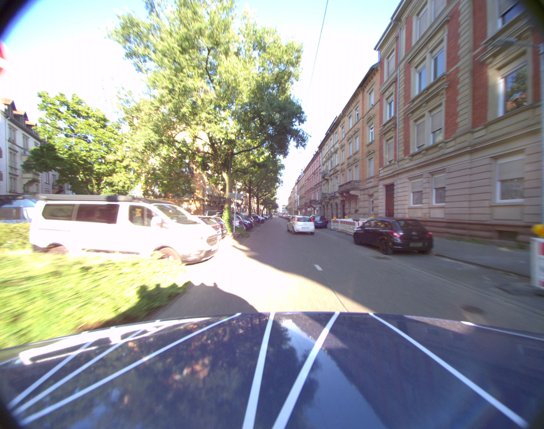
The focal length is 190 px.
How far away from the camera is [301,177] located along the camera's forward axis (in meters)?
69.3

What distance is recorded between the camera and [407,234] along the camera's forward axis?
23.0ft

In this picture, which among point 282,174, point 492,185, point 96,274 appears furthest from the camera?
point 282,174

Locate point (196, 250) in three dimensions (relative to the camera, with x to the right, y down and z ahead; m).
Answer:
(-2.07, 0.91, 5.18)

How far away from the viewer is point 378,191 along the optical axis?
17.5 m

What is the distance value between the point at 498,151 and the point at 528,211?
2.75 metres

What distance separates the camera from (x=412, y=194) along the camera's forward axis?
1340 centimetres

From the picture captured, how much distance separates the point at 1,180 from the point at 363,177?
4344 centimetres

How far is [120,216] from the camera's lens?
511 centimetres

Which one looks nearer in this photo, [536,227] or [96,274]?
[96,274]

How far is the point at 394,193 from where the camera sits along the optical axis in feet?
49.1

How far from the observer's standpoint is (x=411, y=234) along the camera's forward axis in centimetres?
702

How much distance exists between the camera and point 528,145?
7.12 meters

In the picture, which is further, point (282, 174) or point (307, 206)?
point (307, 206)

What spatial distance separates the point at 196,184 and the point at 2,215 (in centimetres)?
1794

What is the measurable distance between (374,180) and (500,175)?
10.2 m

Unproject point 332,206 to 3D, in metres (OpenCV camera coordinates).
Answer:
(10.27, -1.83, 33.16)

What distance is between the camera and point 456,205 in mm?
9874

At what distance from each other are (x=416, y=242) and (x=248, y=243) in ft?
26.3

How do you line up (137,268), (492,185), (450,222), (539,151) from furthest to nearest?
(450,222) → (492,185) → (539,151) → (137,268)

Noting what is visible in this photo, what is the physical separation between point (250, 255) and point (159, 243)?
12.3 feet

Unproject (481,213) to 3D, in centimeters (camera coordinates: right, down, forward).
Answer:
(951, -15, 870)

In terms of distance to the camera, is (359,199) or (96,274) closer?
(96,274)
